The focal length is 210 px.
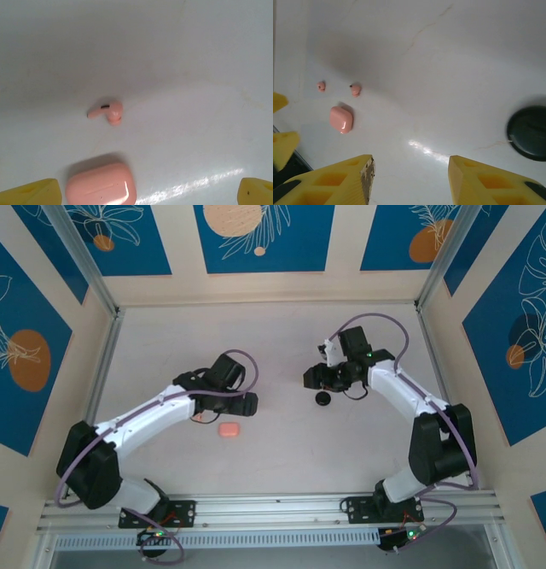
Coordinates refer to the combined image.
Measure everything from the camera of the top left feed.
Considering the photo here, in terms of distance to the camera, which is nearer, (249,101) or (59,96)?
(59,96)

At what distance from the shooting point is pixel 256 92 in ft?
0.70

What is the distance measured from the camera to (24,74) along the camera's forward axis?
188 millimetres

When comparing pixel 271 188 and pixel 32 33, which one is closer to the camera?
pixel 271 188

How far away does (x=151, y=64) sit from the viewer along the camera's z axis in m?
0.20

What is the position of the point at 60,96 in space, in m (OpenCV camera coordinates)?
(-0.068, -0.005, 0.192)

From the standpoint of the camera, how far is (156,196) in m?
0.20

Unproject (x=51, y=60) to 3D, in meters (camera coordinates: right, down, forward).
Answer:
(-0.075, -0.037, 0.191)

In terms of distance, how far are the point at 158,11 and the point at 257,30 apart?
0.351 feet

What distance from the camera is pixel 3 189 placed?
0.19 meters

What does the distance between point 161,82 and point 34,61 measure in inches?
4.56

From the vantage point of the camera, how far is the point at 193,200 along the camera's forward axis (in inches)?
8.10

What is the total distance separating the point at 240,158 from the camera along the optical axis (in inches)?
8.33

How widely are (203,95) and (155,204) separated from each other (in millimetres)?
118

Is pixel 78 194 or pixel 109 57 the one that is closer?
pixel 78 194

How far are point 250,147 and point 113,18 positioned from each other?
0.622ft

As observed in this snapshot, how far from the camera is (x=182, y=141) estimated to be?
0.20 metres
